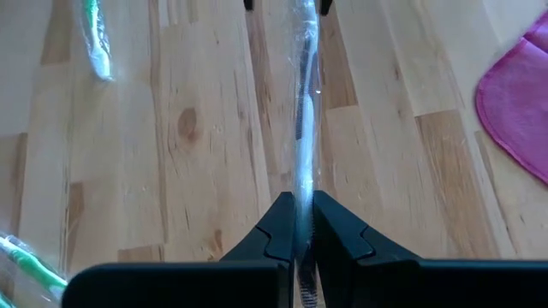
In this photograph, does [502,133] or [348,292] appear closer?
[348,292]

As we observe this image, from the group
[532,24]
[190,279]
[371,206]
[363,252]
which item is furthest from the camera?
[532,24]

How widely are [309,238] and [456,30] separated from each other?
10.46 inches

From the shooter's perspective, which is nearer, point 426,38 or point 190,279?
point 190,279

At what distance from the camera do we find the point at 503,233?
0.692 ft

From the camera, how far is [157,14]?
28.3cm

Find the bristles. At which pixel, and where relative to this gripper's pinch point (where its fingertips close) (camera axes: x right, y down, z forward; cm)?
[301, 190], offset (-0.3, -0.5, -0.8)

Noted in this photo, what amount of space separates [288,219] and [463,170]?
206 millimetres

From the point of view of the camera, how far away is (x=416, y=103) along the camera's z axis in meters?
0.24

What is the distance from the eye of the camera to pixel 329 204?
9.2 centimetres

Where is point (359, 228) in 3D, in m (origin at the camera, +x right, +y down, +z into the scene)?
(0.021, 0.020, 0.074)

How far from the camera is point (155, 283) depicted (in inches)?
1.38

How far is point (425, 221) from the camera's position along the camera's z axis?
0.22m

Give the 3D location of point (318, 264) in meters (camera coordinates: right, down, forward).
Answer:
(0.012, 0.035, 0.088)

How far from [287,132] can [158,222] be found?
0.436ft

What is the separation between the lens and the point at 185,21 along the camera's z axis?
279 mm

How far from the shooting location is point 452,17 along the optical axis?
0.26 meters

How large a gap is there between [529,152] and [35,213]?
16.49 inches
